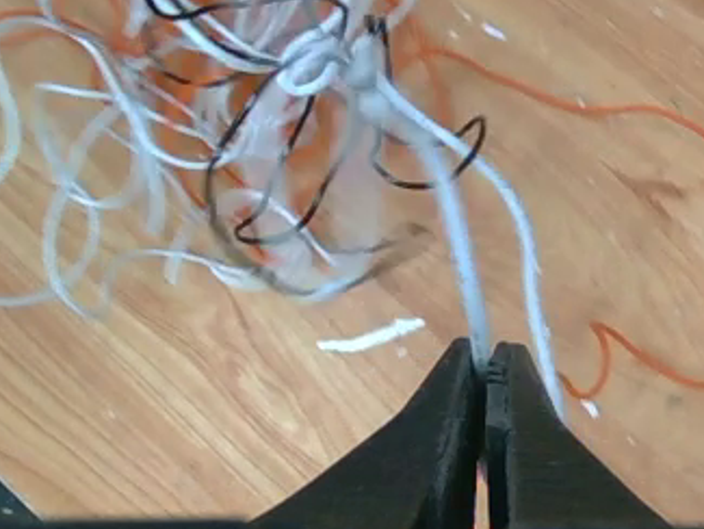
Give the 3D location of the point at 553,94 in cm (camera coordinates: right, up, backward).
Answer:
(6.6, 5.5, -29.6)

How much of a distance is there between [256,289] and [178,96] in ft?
0.23

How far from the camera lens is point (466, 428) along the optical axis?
0.349 feet

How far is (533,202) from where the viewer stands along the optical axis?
11.52 inches

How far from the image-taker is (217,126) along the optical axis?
321 mm

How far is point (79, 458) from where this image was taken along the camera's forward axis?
1.033ft

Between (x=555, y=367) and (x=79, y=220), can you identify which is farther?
(x=79, y=220)

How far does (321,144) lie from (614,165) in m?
0.10

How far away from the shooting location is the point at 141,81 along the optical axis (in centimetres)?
32.9

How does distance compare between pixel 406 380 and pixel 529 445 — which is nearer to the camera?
pixel 529 445

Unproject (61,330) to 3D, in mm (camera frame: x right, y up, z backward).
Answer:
(-91, -21, -323)

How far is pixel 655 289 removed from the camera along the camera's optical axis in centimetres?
28.0

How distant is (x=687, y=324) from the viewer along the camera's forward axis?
0.904 ft

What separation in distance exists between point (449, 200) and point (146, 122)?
4.15 inches

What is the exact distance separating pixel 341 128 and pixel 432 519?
0.786 feet

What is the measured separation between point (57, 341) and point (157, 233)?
0.05 meters

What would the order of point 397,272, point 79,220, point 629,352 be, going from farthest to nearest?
point 79,220 → point 397,272 → point 629,352

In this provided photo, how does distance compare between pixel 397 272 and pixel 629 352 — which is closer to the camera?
pixel 629 352

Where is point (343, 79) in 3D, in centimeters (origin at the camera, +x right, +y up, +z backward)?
(-0.1, 6.1, -31.2)

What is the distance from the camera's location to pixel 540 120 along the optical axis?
0.30 m

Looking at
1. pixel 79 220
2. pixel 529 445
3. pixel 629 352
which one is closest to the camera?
pixel 529 445

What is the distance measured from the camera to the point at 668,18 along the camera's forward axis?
0.954 ft
